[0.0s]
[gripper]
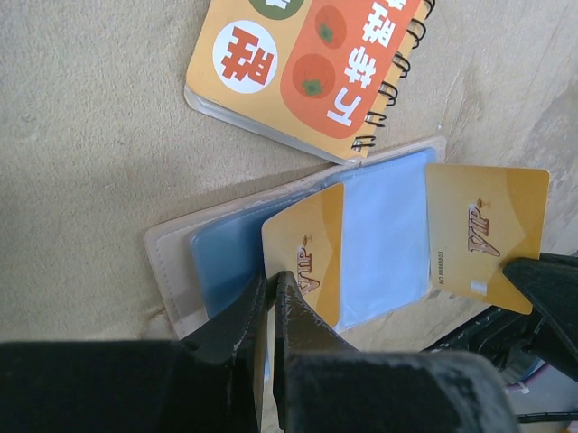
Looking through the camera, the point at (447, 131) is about 19 centimeters away.
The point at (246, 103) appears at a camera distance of 12 centimeters.
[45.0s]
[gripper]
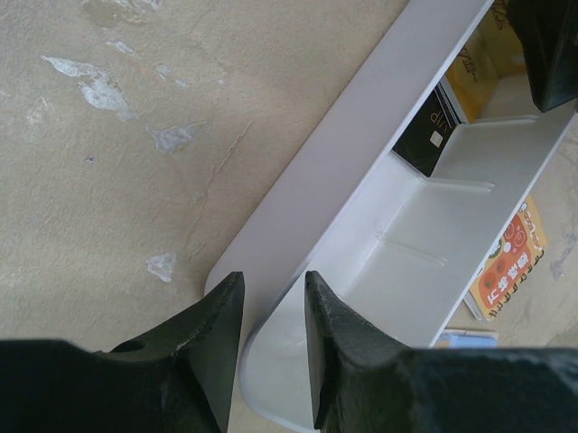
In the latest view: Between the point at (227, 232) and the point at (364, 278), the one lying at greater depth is the point at (364, 278).
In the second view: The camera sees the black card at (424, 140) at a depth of 25 centimeters.
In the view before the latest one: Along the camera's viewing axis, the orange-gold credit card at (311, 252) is 16 centimeters out.
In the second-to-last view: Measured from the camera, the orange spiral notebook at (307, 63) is 12 centimeters away.
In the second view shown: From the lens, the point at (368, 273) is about 25 centimeters away.
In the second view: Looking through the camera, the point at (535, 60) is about 20 centimeters away.
